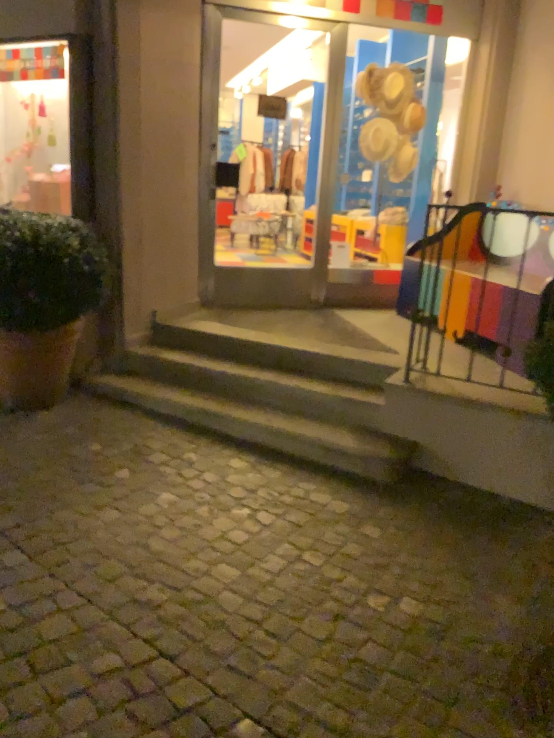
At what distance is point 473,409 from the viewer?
2.87 m

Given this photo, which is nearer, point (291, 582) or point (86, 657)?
point (86, 657)

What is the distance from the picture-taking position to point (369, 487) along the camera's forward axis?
2.86 meters

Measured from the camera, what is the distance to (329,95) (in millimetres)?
4633

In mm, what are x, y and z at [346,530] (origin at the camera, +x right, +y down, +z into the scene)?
(283, 684, 2490)

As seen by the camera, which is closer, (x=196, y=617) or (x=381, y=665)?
(x=381, y=665)

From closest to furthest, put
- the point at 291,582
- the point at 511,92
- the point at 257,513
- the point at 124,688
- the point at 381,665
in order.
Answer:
1. the point at 124,688
2. the point at 381,665
3. the point at 291,582
4. the point at 257,513
5. the point at 511,92

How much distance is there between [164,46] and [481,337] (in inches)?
98.5

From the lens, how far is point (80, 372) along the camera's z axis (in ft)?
12.2

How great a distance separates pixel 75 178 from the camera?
3.61 metres

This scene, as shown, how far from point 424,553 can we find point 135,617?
111cm

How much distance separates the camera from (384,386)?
3.16m

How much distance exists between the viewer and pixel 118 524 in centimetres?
239

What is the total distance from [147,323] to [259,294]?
115cm

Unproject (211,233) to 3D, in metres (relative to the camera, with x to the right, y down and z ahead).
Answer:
(-0.49, -0.96, 4.66)

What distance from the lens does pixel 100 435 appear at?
10.2 ft

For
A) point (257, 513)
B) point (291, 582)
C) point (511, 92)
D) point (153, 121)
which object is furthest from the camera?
point (511, 92)

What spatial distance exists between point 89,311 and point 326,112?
240 centimetres

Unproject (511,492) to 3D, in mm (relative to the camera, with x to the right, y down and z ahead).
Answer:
(1088, 612, 2863)

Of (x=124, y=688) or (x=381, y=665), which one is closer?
(x=124, y=688)

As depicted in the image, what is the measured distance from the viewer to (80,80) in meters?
3.47

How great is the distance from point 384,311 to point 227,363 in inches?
66.8

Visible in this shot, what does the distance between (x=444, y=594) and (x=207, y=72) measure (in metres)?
3.66
